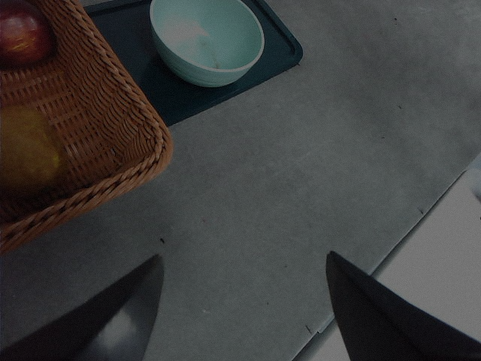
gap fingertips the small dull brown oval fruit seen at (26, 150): 20.4cm.
